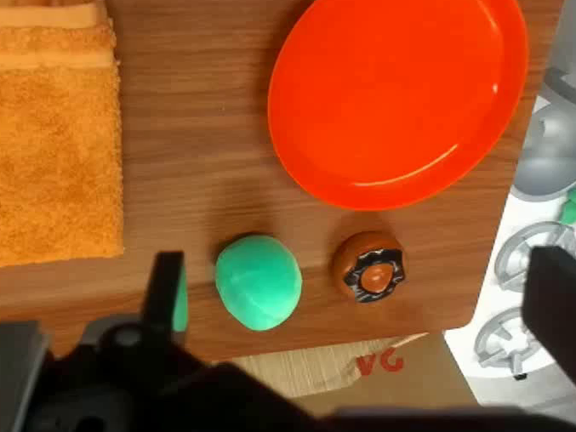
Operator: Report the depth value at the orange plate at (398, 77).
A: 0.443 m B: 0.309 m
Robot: A
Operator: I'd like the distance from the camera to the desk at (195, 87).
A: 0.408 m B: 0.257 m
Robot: A
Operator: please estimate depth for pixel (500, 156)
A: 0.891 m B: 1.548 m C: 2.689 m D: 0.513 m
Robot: D
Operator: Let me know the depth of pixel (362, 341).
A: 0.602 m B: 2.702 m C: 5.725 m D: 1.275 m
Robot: A
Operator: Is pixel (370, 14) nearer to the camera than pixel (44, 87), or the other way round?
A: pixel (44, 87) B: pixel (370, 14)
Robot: A
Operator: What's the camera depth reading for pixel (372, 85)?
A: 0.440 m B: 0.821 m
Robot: A
